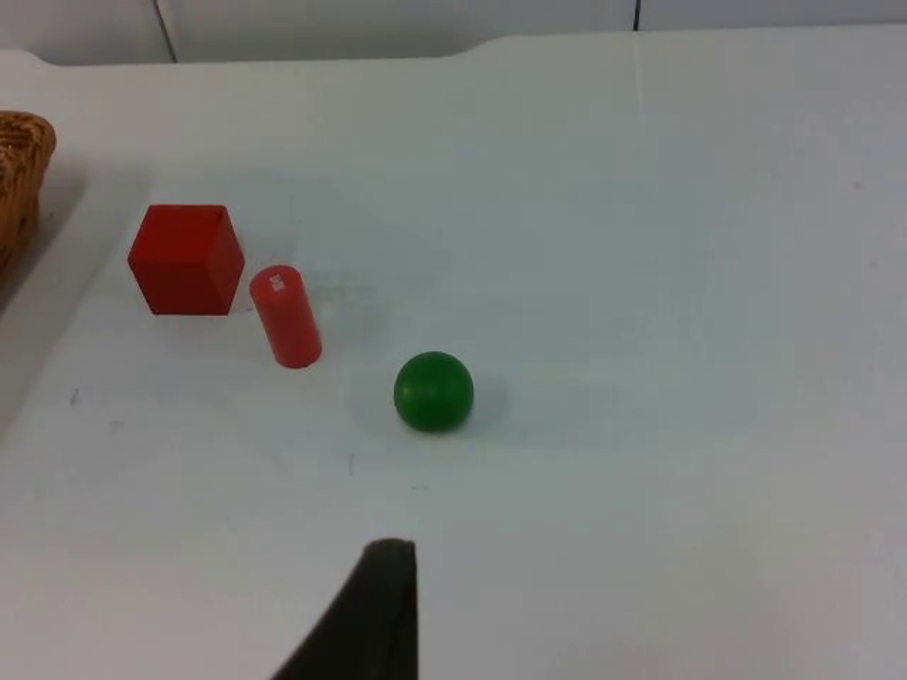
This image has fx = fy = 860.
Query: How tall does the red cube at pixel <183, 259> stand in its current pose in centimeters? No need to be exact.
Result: 5 cm
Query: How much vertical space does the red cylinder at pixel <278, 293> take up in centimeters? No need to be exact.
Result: 6 cm
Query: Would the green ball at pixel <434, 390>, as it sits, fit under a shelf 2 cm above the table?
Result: no
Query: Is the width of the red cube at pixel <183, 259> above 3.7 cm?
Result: yes
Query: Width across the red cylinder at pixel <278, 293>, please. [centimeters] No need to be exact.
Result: 3 cm
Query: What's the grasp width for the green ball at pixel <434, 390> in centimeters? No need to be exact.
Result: 4 cm
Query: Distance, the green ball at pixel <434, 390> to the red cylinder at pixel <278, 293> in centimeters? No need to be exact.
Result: 10 cm
